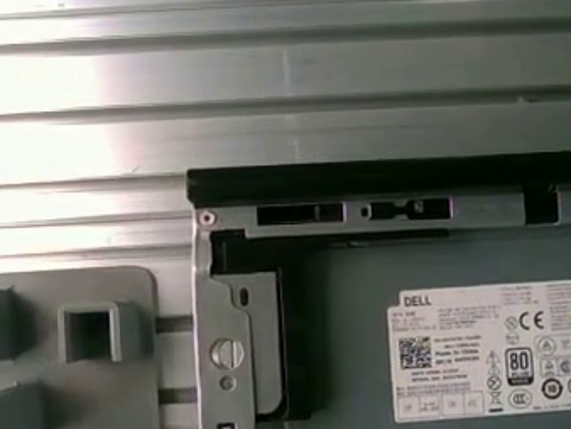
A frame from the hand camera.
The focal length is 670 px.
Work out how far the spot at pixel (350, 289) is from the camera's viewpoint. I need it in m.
Roughly 0.216m.

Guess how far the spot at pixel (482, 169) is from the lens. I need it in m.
Depth: 0.209m.

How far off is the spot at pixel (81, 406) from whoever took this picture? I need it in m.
It's about 0.356m away.

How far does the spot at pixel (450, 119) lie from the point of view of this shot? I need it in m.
Roughly 0.385m from the viewpoint.

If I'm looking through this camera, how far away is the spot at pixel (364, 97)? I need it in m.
That's 0.386m.

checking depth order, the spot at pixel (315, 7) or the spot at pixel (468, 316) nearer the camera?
Going with the spot at pixel (468, 316).

